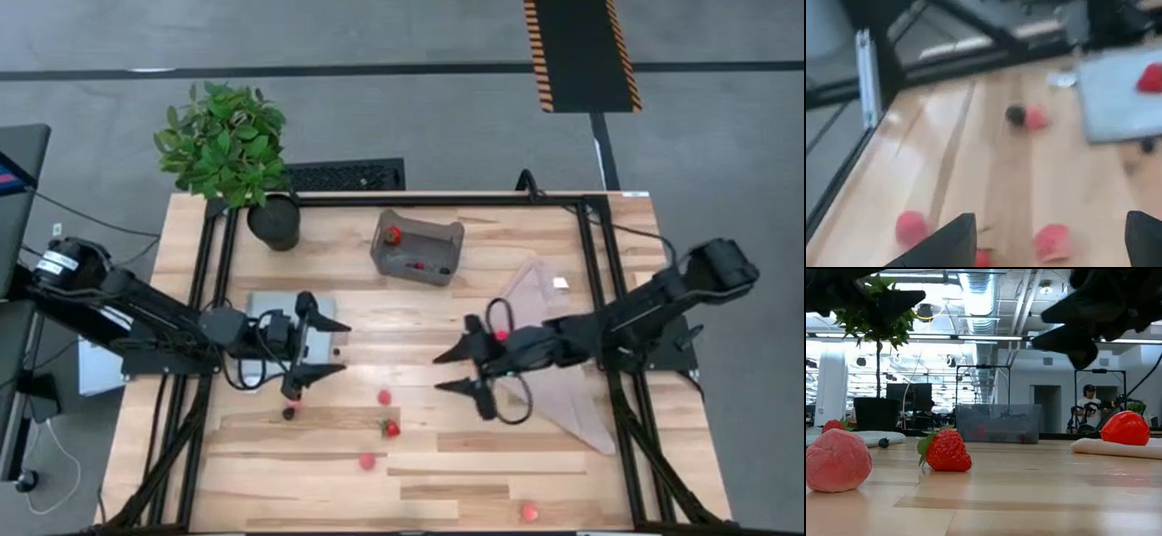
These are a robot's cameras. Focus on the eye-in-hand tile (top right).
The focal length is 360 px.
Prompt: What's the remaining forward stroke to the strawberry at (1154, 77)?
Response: Around 30.7 centimetres.

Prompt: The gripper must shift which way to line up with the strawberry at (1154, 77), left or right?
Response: Right.

